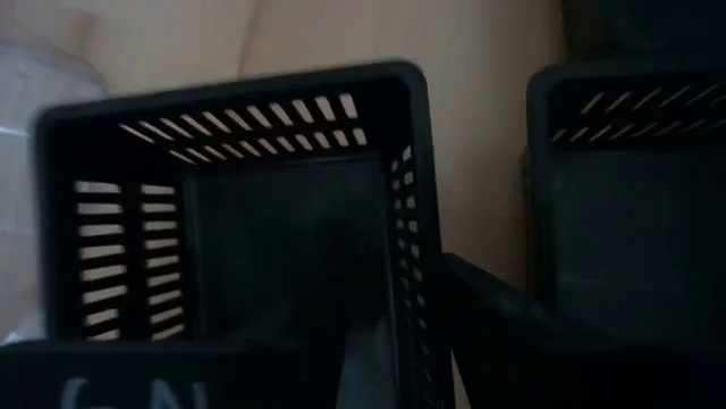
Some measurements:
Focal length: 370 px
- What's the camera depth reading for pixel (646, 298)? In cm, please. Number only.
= 14.1
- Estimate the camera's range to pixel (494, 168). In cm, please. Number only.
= 14.7
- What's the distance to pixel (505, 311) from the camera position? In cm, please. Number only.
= 7.0
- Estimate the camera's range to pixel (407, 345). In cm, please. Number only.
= 13.9
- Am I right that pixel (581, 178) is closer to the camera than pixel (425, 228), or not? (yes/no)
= No
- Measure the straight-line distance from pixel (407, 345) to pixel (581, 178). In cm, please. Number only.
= 9.3
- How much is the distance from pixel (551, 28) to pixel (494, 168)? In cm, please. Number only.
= 6.0
